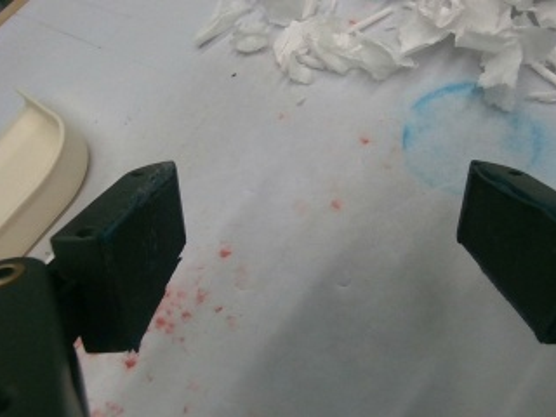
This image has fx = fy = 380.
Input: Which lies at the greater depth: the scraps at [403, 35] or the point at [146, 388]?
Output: The scraps at [403, 35] is deeper.
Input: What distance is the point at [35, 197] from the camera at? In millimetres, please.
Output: 171 millimetres from the camera.
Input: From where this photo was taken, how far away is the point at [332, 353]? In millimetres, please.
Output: Roughly 112 millimetres from the viewpoint.
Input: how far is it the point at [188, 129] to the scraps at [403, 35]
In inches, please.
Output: The distance is about 4.2 inches.
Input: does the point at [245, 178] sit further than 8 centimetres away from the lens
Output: Yes
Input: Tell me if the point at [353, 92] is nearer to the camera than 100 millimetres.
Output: No
